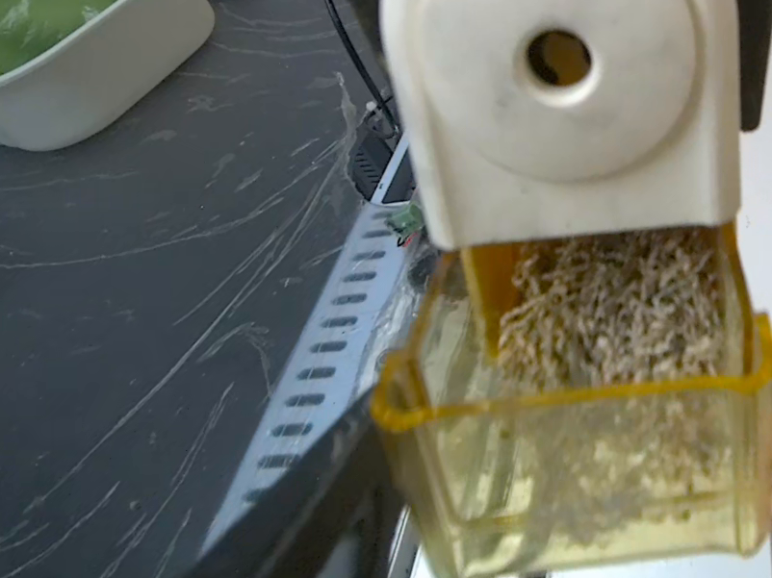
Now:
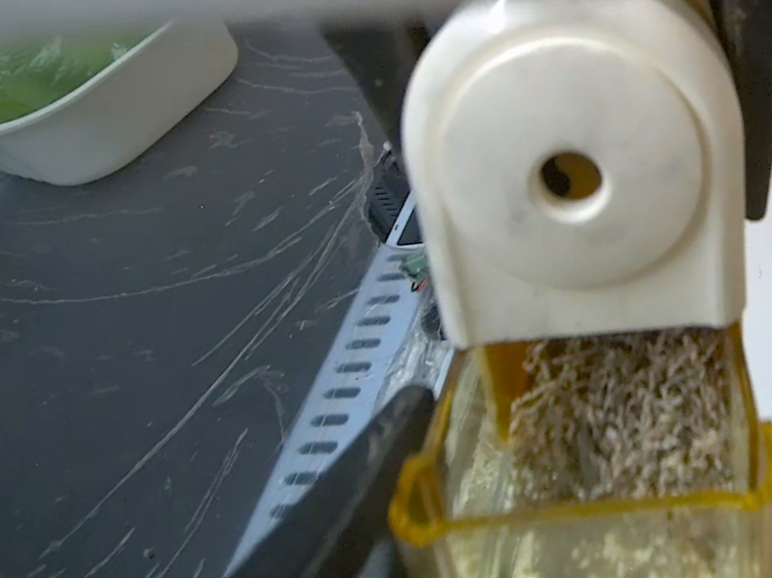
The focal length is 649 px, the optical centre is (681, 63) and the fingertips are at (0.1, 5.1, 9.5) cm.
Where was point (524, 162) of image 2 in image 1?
[509, 39]
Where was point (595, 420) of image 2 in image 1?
[585, 330]
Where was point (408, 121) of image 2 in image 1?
[386, 1]
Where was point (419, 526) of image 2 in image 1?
[401, 415]
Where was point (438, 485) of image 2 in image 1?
[421, 376]
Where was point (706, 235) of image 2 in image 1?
[699, 125]
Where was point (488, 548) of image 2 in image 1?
[476, 453]
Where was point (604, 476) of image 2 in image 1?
[595, 382]
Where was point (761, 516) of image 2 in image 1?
[756, 404]
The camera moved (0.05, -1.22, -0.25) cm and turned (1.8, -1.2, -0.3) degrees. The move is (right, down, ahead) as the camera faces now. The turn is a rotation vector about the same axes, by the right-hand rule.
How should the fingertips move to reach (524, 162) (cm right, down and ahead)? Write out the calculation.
Match in image 1: (509, 39)
Lens distortion: small
Without the rotation = (509, 39) rotated by (-1.8, 1.2, 0.3) degrees = (524, 59)
Parallax in y = 59 − 162 = -103 px
Pixels from centre = 59 − 63 = -4 px
Depth = (focal length × move down − pixels from centre × move ahead) ÷ parallax = (649 × (-1.22) − (-4) × (-0.25)) ÷ (-103) = (-791.78 − 1) ÷ (-103) = -792.78 ÷ (-103) = 7.7 cm
Right of the camera = (x − centre x) × depth ÷ focal length = (524 − 681) × 7.7 ÷ 649 = -1.9 cm
Down from the camera = (y − centre y) × depth ÷ focal length = (162 − 63) × 7.7 ÷ 649 = 1.2 cm
Offset = (right, down, depth) − fingertips = (-1.9, 1.2, 7.7) − (0.1, 5.1, 9.5) = (-2.0, -3.9, -1.8) cm
If I closed now, would that point be between the fingertips? no
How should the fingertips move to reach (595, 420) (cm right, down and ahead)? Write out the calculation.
Match in image 1: (585, 330)
Lens distortion: small
Without the rotation = (585, 330) rotated by (-1.8, 1.2, 0.3) degrees = (596, 353)
Parallax in y = 353 − 420 = -67 px
Pixels from centre = 353 − 63 = 290 px
Depth = (focal length × move down − pixels from centre × move ahead) ÷ parallax = (649 × (-1.22) − 290 × (-0.25)) ÷ (-67) = (-791.78 − (-72.5)) ÷ (-67) = -719.28 ÷ (-67) = 10.7 cm
Right of the camera ≈ -1.4 cm
Down from the camera ≈ 5.5 cm
Offset = (right, down, depth) − fingertips = (-1.4, 5.5, 10.7) − (0.1, 5.1, 9.5) = (-1.5, 0.4, 1.2) cm
If I closed now, would that point be between the fingertips? maybe
